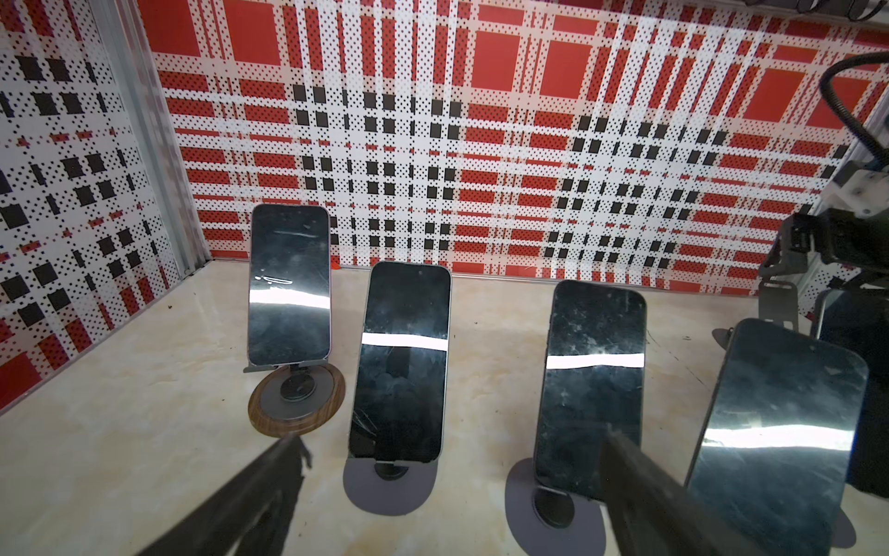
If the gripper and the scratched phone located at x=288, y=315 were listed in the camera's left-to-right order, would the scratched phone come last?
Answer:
no
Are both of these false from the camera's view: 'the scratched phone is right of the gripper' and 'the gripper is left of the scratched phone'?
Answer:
yes
